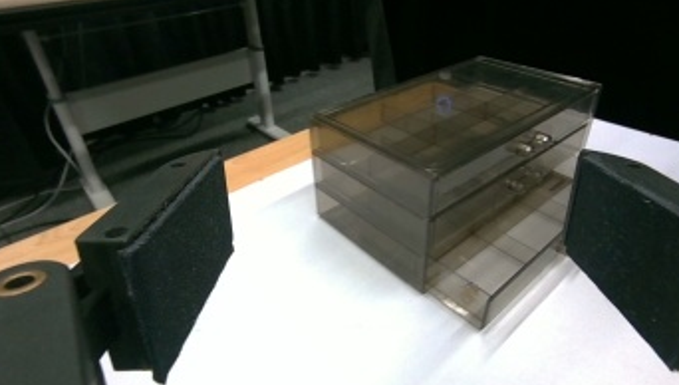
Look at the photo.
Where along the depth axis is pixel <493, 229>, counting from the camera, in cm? 35.6 cm
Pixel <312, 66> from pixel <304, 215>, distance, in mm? 2230 mm
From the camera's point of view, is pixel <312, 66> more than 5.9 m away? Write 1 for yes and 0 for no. 0
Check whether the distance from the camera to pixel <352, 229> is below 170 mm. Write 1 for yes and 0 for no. 0
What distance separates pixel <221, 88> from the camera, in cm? 177.1 cm
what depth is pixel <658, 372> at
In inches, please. 9.9 in
